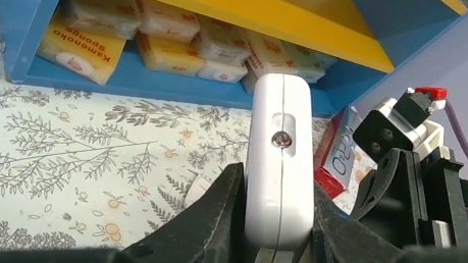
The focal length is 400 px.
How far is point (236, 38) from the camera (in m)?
0.511
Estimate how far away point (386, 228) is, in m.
0.225
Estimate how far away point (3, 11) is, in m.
0.364
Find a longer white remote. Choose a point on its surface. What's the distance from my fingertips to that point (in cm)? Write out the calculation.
Where the fingertips would meet: at (273, 181), depth ≈ 14.9 cm
Longer white remote: at (279, 159), depth ≈ 10.2 cm
Forward = object depth − fingertip depth = 10.2 − 14.9 = -4.7 cm
Right of the fingertips ≈ 0.2 cm
Down from the fingertips ≈ -1.1 cm
Distance = √(forward² + right² + down²) = √((-4.7)² + 0.2² + (-1.1)²) = 4.8 cm
